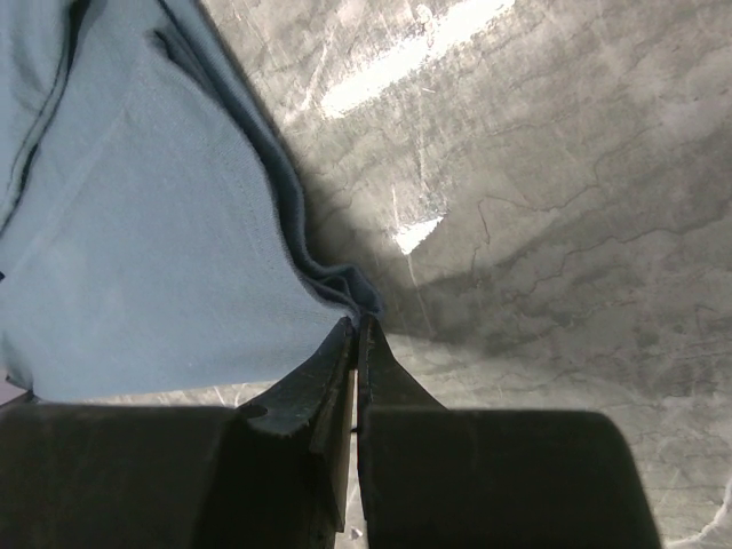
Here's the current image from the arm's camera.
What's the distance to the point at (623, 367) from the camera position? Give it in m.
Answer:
About 0.113 m
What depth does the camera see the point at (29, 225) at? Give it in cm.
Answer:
About 25.9 cm
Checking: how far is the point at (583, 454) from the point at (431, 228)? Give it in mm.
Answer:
About 93 mm
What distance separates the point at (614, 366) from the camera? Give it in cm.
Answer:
About 11.4 cm
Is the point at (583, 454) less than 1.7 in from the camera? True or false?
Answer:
True
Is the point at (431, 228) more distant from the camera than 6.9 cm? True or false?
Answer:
True
